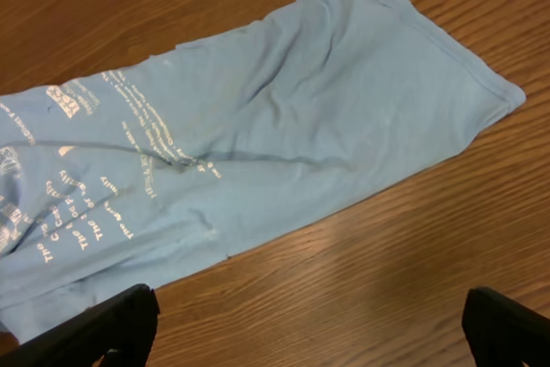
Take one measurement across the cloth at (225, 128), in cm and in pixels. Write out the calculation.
Actual size ≈ 21.5 cm
Edge pixels: (191, 43), (270, 239)
Size in pixels = √((270 - 191)² + (239 - 43)²) = 211 px
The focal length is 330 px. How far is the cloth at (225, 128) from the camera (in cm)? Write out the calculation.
Depth = focal length × actual size / size in pixels = 330 × 21.5 / 211 = 33.6 cm
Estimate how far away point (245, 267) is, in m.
0.309
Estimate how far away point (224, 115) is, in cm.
32.6
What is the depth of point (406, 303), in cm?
28.2
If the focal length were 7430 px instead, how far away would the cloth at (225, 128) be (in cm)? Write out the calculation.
Depth = focal length × actual size / size in pixels = 7430 × 21.5 / 211 = 757.1 cm
